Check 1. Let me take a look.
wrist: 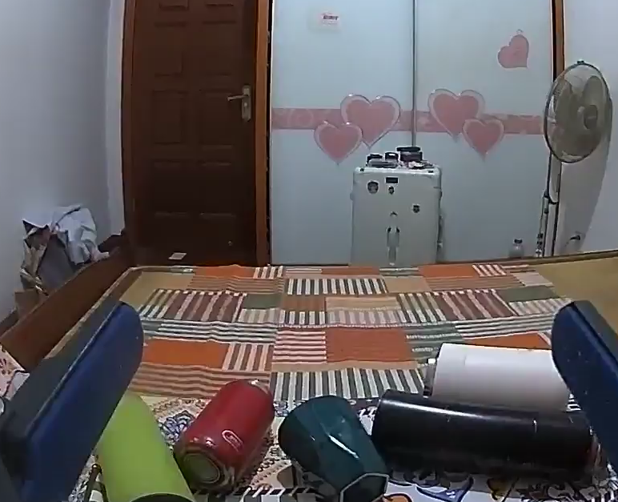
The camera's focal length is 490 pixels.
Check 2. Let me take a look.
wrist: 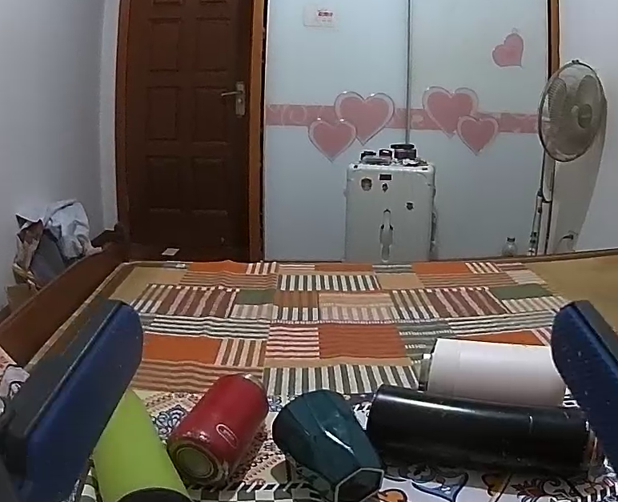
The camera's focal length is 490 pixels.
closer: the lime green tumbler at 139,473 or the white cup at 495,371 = The lime green tumbler
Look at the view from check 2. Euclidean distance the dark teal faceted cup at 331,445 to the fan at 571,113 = 192cm
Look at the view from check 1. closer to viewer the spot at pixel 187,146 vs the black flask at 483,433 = The black flask at 483,433
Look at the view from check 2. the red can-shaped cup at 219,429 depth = 39cm
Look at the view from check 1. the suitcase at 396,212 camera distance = 203cm
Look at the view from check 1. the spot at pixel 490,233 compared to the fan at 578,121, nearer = The fan at 578,121
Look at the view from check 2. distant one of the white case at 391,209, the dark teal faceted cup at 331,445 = The white case
